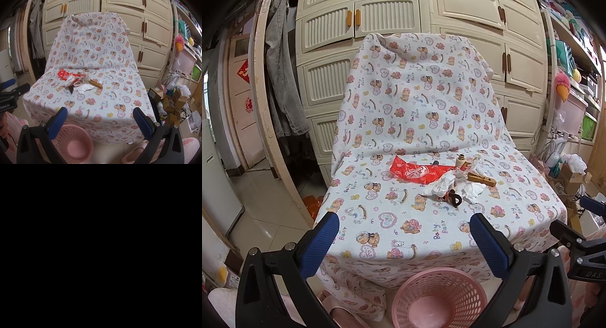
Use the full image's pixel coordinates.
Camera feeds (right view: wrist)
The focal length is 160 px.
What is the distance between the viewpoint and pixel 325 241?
0.273 feet

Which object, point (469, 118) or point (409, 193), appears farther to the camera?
point (469, 118)

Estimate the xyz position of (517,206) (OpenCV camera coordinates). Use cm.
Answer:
(23.6, 7.8, 25.0)

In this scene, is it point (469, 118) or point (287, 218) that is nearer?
point (469, 118)

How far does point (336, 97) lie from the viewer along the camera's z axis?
534mm

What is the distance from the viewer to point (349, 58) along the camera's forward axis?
0.446 meters

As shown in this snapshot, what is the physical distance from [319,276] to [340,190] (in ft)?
0.635

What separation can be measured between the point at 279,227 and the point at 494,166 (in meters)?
1.113

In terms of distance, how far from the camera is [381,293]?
0.422 metres

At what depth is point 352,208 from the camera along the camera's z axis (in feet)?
0.907

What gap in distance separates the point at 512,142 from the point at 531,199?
30.1 centimetres

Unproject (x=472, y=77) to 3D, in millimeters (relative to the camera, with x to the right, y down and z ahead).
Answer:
(242, -312, 430)

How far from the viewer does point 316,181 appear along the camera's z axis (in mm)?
1070

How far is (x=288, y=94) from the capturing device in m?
0.439

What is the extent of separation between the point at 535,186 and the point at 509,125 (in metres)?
0.525

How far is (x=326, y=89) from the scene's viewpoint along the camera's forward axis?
1.673 feet

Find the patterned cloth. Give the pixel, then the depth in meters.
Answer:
(416,121), 0.433 meters

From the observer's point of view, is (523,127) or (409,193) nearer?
(409,193)
